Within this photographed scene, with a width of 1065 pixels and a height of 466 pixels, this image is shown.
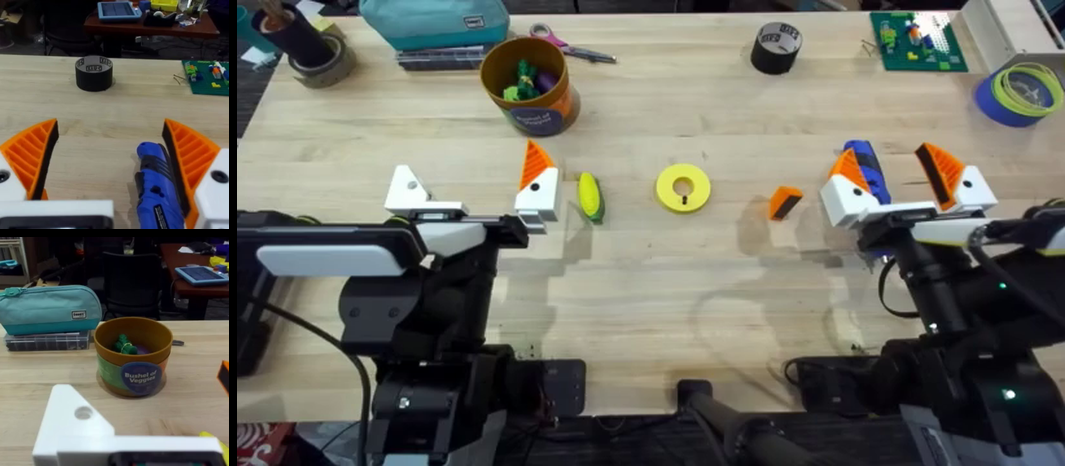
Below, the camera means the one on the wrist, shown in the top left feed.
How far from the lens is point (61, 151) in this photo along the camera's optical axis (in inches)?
14.58

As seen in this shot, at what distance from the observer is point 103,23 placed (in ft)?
3.857

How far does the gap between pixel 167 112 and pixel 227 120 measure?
0.111 meters

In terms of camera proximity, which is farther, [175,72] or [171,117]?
[175,72]

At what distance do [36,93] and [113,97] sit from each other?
0.544ft

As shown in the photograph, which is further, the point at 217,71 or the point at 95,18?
the point at 95,18

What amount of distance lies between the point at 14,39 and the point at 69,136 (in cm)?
280.2

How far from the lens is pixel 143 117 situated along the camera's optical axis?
0.444 meters

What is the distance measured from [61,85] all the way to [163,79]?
0.239 metres

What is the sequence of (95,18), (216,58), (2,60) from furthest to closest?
(216,58) → (95,18) → (2,60)

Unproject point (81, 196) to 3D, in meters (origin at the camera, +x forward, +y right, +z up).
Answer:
(0.310, -0.044, -0.110)

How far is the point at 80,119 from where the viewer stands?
1.425ft

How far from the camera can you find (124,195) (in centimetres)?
31.5

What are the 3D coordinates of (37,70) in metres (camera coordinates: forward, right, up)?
(0.572, -0.192, 0.109)

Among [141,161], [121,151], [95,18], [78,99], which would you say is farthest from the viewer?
[95,18]

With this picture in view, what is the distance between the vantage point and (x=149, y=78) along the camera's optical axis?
558 mm

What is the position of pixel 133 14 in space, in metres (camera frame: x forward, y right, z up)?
(1.202, 0.099, 0.519)

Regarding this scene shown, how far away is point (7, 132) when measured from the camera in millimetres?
397

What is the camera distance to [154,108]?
466 mm

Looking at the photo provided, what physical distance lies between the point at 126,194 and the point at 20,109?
0.882 feet

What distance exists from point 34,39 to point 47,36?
1264 mm

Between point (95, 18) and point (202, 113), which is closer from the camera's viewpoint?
point (202, 113)

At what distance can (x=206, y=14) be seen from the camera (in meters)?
1.310
